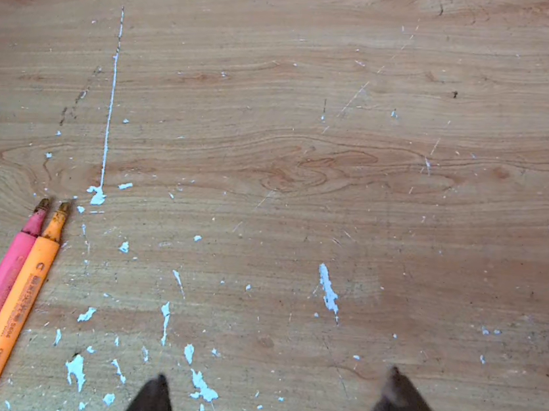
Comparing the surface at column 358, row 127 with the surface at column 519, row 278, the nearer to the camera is the surface at column 519, row 278.
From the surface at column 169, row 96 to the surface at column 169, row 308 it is 153 mm.
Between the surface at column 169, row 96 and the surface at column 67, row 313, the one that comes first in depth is the surface at column 67, row 313.
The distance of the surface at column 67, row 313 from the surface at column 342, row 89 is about 239 mm.
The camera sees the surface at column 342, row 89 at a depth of 328 mm.
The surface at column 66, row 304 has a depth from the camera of 298 mm.
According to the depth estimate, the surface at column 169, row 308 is 289 mm from the camera.
